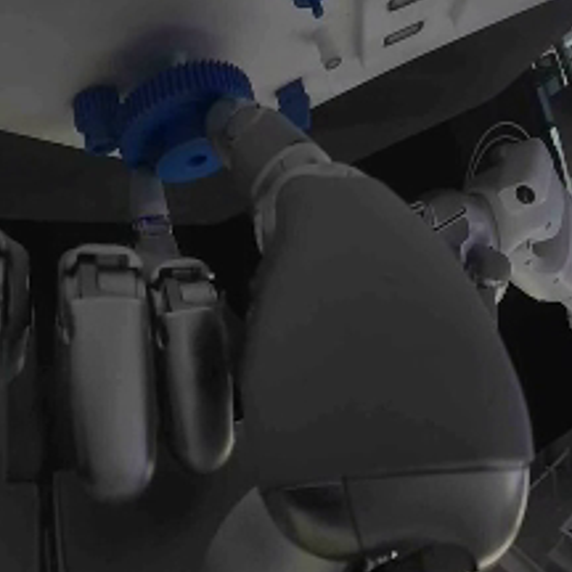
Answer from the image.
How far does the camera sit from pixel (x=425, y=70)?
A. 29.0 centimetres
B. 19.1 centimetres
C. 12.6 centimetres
A.
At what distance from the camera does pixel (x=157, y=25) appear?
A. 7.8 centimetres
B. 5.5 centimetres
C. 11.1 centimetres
C.
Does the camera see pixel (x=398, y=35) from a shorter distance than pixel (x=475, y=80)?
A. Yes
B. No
A.
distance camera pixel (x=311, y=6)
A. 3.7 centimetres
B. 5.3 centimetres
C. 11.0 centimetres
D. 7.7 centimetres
C.
